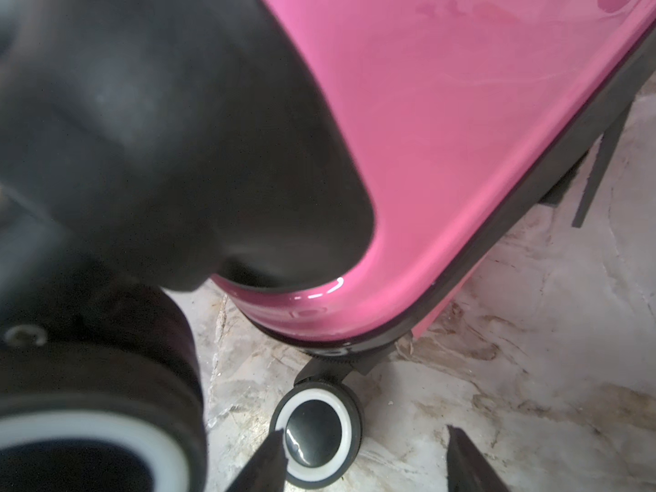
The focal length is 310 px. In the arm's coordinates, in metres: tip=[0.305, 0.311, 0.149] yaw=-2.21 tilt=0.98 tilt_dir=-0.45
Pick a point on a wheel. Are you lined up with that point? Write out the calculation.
Wheel: pixel (318, 416)
Going straight down, the gripper lands at: (417, 447)
Offset right in the image ≈ -0.047 m
Offset up in the image ≈ 0.013 m
Image right, in the arm's axes = (cos(yaw), sin(yaw)) = (cos(-2.21), sin(-2.21)) = (-0.597, -0.803)
Image up, in the arm's axes = (-sin(yaw), cos(yaw)) = (0.803, -0.597)
Move = offset right · image right + offset up · image up = -0.047 · (-0.597, -0.803) + 0.013 · (0.803, -0.597) = (0.038, 0.030) m
New position = tip + move = (0.305, 0.311) + (0.038, 0.030) = (0.343, 0.341) m
Length of the move = √(0.038² + 0.030²) = 0.048 m
Lined up (within 0.02 m)? 0.048 ≥ 0.02, so no
